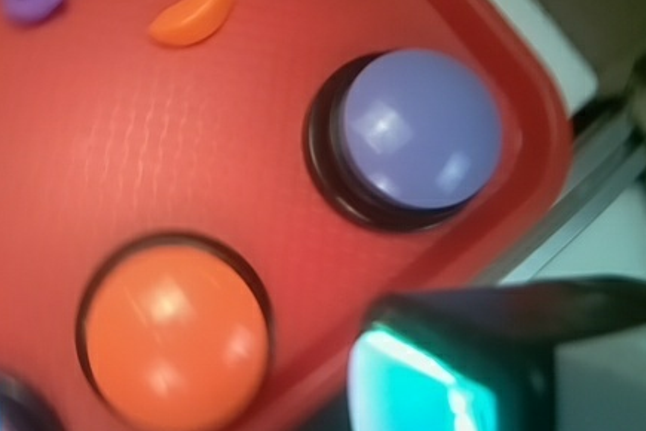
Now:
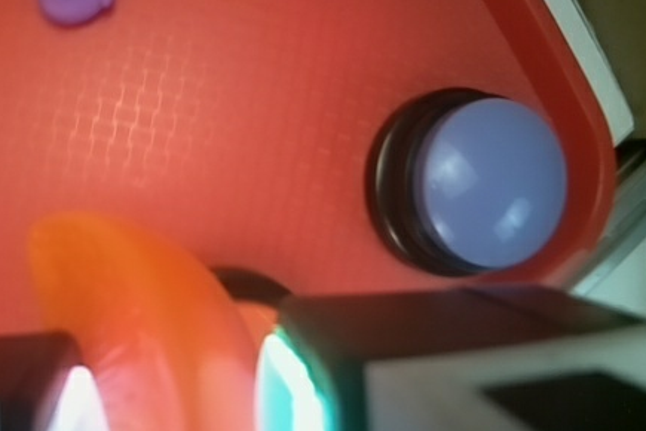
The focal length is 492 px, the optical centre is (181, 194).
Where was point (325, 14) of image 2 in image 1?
[255, 0]
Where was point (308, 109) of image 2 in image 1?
[244, 82]
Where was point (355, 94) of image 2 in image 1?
[288, 67]
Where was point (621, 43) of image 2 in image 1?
[564, 6]
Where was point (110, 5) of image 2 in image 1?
[62, 4]
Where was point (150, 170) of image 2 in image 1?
[100, 143]
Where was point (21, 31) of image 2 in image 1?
out of view
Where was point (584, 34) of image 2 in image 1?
[526, 4]
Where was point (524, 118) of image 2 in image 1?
[445, 64]
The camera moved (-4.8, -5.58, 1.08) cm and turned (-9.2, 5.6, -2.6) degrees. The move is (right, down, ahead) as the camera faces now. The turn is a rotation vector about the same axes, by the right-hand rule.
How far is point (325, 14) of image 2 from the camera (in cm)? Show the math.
Match in image 1: (255, 0)
Lens distortion: small
With the camera's turn undone = (255, 0) rotated by (9.2, -5.6, 2.6) degrees = (221, -93)
Parallax in y = -93 − 14 = -107 px
Pixels from centre = -93 − 194 = -287 px
Depth = (focal length × move down − pixels from centre × move ahead) ÷ parallax = (492 × (-5.58) − (-287) × 1.08) ÷ (-107) = (-2745.36 − (-309.96)) ÷ (-107) = -2435.4 ÷ (-107) = 22.8 cm
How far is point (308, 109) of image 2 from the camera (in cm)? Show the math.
Match in image 1: (244, 82)
Lens distortion: small
With the camera's turn undone = (244, 82) rotated by (9.2, -5.6, 2.6) degrees = (205, -2)
Parallax in y = -2 − 109 = -111 px
Pixels from centre = -2 − 194 = -196 px
Depth = (focal length × move down − pixels from centre × move ahead) ÷ parallax = (492 × (-5.58) − (-196) × 1.08) ÷ (-111) = (-2745.36 − (-211.68)) ÷ (-111) = -2533.68 ÷ (-111) = 22.8 cm
